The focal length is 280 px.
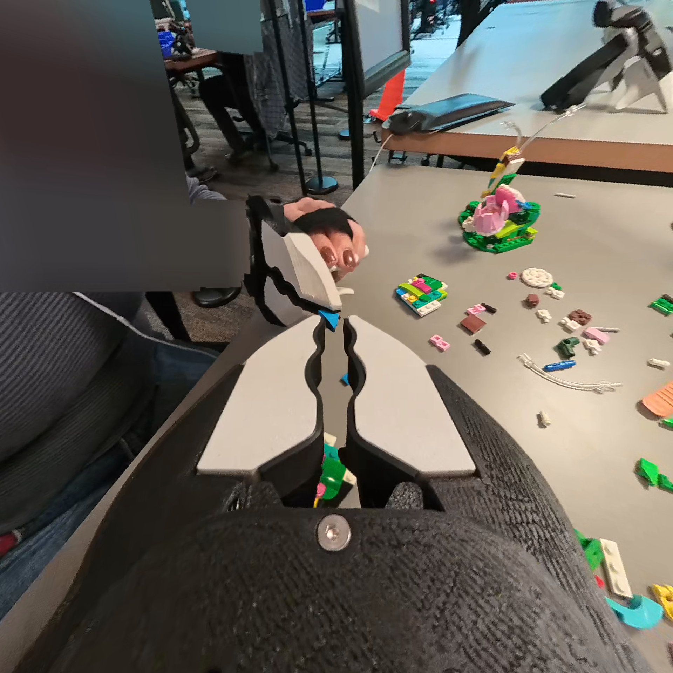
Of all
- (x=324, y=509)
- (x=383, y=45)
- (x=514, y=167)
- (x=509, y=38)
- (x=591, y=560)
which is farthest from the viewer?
(x=509, y=38)

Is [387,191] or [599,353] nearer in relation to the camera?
[599,353]

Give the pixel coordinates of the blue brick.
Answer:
(330,320)

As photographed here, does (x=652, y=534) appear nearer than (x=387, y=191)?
Yes

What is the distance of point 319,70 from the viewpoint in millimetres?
3914

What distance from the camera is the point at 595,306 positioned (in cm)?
27.2

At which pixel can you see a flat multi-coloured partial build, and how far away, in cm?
(422, 293), 28.5 cm

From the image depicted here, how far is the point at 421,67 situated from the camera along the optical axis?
3.65m

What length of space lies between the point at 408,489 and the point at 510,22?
1850mm

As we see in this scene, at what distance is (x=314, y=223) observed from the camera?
183 mm

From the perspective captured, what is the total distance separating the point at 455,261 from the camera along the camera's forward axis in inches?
13.02

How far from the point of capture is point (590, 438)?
0.20 m

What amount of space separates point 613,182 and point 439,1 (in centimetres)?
710.7

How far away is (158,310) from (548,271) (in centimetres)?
63.1

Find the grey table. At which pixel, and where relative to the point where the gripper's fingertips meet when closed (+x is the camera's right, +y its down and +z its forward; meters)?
[546,455], offset (0.145, 0.090, 0.050)

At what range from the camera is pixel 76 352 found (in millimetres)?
248

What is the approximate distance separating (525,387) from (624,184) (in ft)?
1.34

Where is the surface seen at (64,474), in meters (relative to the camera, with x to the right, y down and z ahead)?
(-0.277, 0.141, 0.288)

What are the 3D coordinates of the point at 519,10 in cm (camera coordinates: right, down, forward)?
(93.3, -165.6, 143.5)

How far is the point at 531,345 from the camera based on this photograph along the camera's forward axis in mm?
251
